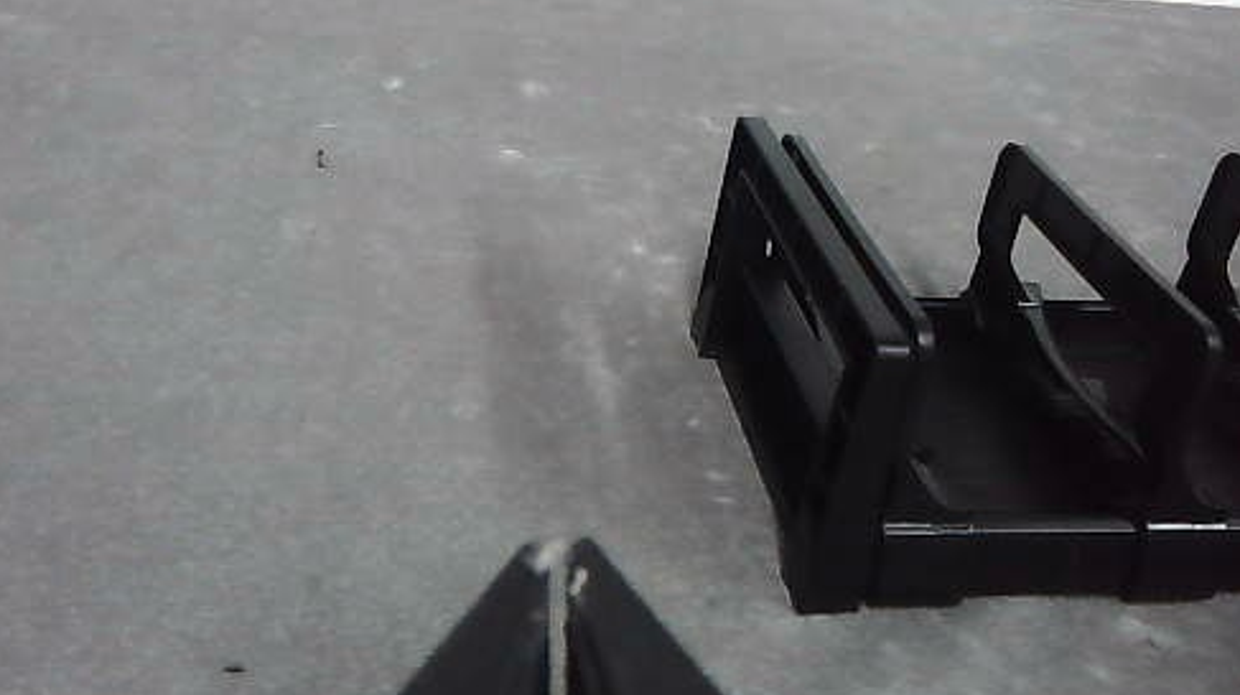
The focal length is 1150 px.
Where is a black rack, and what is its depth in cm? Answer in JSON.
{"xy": [1136, 441], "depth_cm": 29.7}
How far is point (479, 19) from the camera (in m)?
0.615
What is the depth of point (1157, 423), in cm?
28.4
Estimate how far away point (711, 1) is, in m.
0.680
